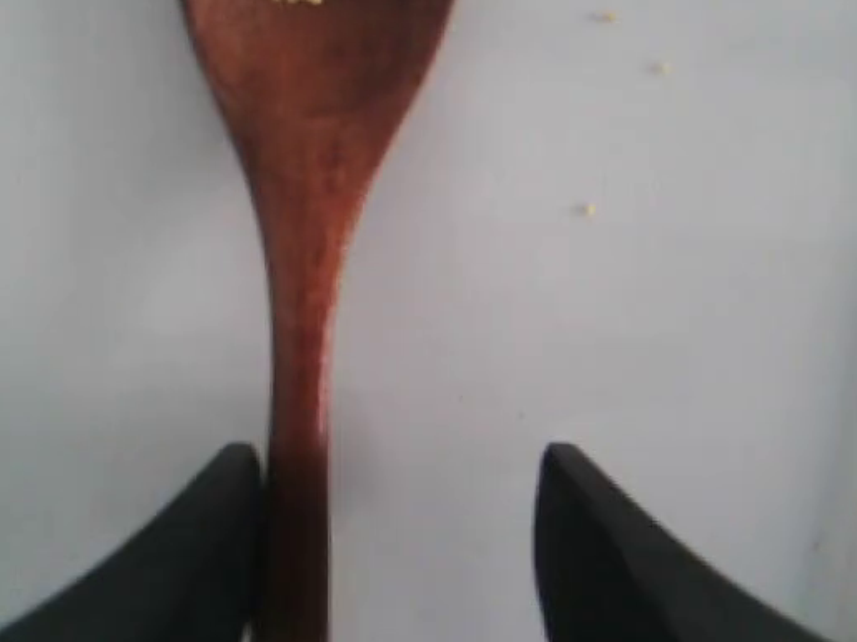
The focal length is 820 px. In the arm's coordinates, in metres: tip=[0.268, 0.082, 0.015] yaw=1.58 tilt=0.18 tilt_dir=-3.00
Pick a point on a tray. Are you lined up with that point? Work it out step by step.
Tray: pixel (676, 263)
Where the gripper would land: (404, 445)
Error right in the picture ~ 0.045 m
Error up in the picture ~ 0.034 m
Picture right, in the arm's axes = (cos(yaw), sin(yaw)) = (cos(1.58), sin(1.58)) = (-0.009, 1.000)
Picture up, in the arm's axes = (-sin(yaw), cos(yaw)) = (-1.000, -0.009)
Move = error right * picture right + error up * picture up = 0.045 * (-0.009, 1.000) + 0.034 * (-1.000, -0.009) = (-0.034, 0.045) m
Target = tip + move = (0.268, 0.082) + (-0.034, 0.045) = (0.234, 0.127) m
Distance to move = sqrt((-0.034)**2 + 0.045**2) = 0.056 m
Lined up (within 0.02 m)? 0.056 >= 0.02, so no
